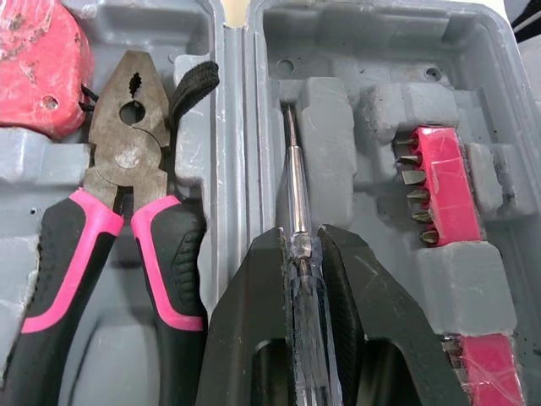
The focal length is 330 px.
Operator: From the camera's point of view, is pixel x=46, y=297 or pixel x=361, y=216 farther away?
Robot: pixel x=361, y=216
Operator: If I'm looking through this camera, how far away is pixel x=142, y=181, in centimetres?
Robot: 10.8 centimetres
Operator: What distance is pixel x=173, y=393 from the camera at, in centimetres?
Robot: 9.3 centimetres
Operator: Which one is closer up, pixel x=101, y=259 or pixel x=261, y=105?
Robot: pixel x=101, y=259
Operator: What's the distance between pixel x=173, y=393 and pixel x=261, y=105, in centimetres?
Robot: 9.7 centimetres
